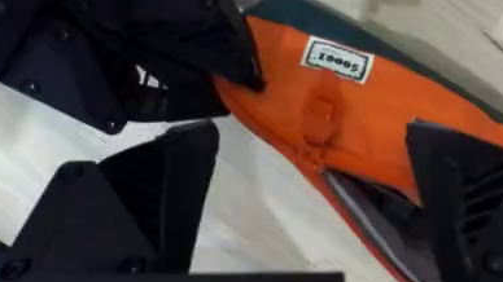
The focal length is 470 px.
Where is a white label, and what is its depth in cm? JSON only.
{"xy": [331, 56], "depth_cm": 25.2}
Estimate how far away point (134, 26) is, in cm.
18.6
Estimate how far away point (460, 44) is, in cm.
28.5
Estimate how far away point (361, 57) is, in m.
0.26
